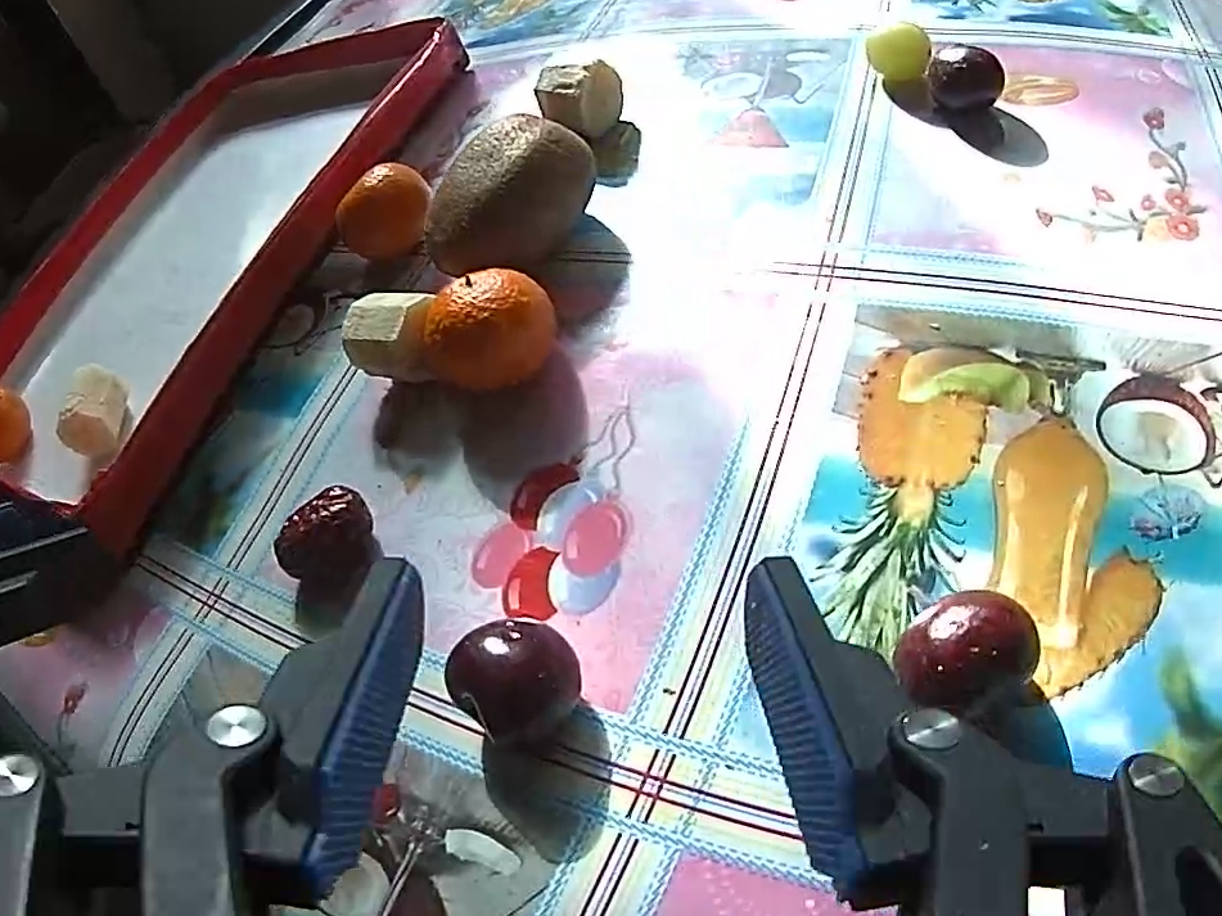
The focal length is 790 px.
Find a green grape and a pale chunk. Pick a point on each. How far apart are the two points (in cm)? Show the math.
Green grape: pixel (898, 52), depth ~ 25.1 cm
Pale chunk: pixel (384, 325), depth ~ 22.5 cm
Offset in the image plane ~ 19.9 cm
Depth offset = 25.1 - 22.5 = 2.6 cm
Straight-line distance = sqrt(offset in the image plane**2 + depth offset**2) = sqrt(19.9**2 + 2.6**2) = 20.1 cm
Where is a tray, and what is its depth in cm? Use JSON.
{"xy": [171, 273], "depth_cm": 34.3}
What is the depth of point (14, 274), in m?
1.383
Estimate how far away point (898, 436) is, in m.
0.177
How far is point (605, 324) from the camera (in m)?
0.231
